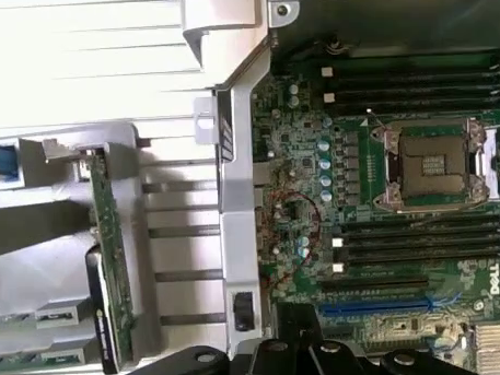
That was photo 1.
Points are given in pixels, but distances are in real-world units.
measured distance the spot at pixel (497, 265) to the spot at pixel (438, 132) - 12cm.
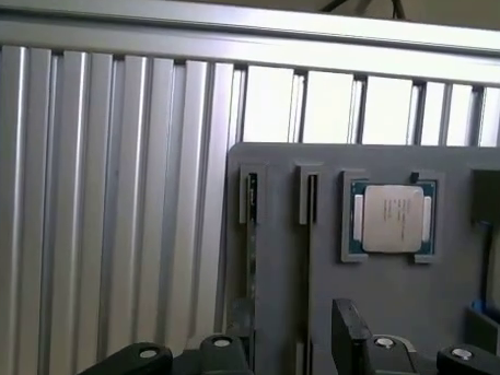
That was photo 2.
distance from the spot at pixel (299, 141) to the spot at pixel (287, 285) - 10cm.
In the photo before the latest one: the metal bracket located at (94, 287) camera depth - 30cm.
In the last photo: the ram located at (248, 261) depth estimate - 26cm.
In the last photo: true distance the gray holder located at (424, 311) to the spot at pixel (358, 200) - 9cm.
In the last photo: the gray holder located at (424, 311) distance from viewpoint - 28cm.
